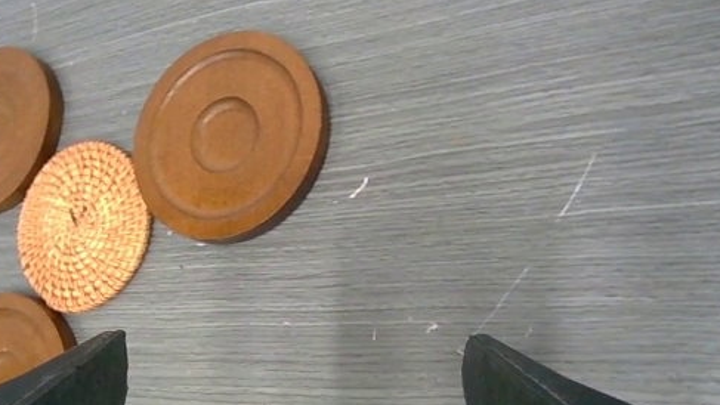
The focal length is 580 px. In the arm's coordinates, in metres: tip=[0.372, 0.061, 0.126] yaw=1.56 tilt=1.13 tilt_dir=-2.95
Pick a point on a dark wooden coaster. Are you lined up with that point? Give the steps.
Dark wooden coaster: pixel (8, 334)
Where the gripper would land if lowered vertically: (400, 368)
Error right in the image ≈ -0.229 m
Error up in the image ≈ 0.025 m
Image right, in the arm's axes = (cos(yaw), sin(yaw)) = (cos(1.56), sin(1.56)) = (0.011, 1.000)
Image up, in the arm's axes = (-sin(yaw), cos(yaw)) = (-1.000, 0.011)
Move = error right * image right + error up * image up = -0.229 * (0.011, 1.000) + 0.025 * (-1.000, 0.011) = (-0.028, -0.229) m
New position = tip + move = (0.372, 0.061) + (-0.028, -0.229) = (0.344, -0.168) m
Distance to move = sqrt((-0.028)^2 + (-0.229)^2) = 0.231 m
Lined up (within 0.02 m)? 0.231 >= 0.02, so no
